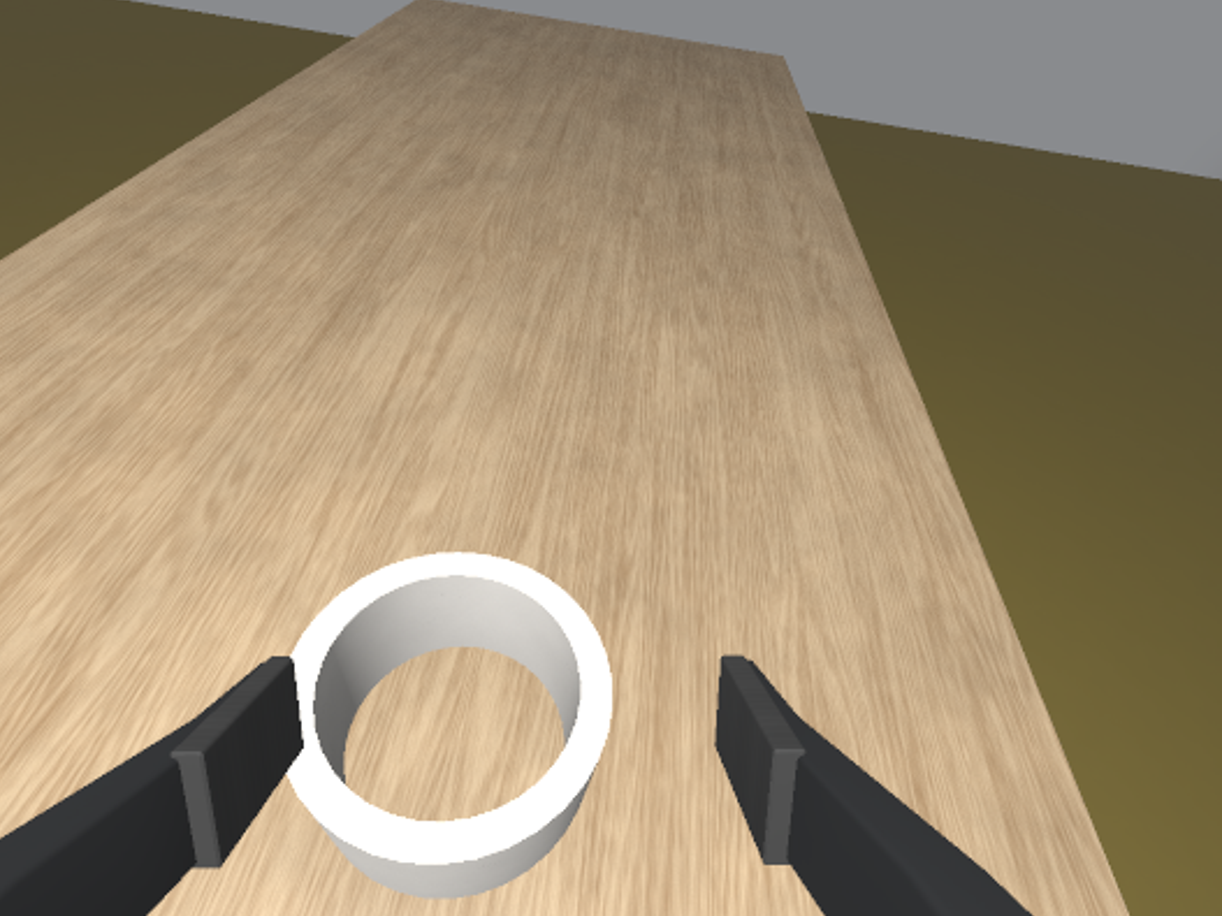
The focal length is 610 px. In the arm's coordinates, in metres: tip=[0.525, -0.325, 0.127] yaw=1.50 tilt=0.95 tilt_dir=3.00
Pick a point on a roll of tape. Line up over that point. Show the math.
Roll of tape: pixel (416, 627)
Going straight down, the gripper lands at: (502, 792)
Gap right in the picture ≈ -0.035 m
Gap up in the picture ≈ 0.050 m
Picture right, in the arm's axes = (cos(yaw), sin(yaw)) = (cos(1.50), sin(1.50)) = (0.071, 0.997)
Picture up, in the arm's axes = (-sin(yaw), cos(yaw)) = (-0.997, 0.071)
Move = gap right · picture right + gap up · picture up = -0.035 · (0.071, 0.997) + 0.050 · (-0.997, 0.071) = (-0.052, -0.031) m
Target = tip + move = (0.525, -0.325) + (-0.052, -0.031) = (0.473, -0.356) m
Distance to move = √((-0.052)² + (-0.031)²) = 0.061 m
Already lined up (within 0.02 m)? 0.061 ≥ 0.02, so no
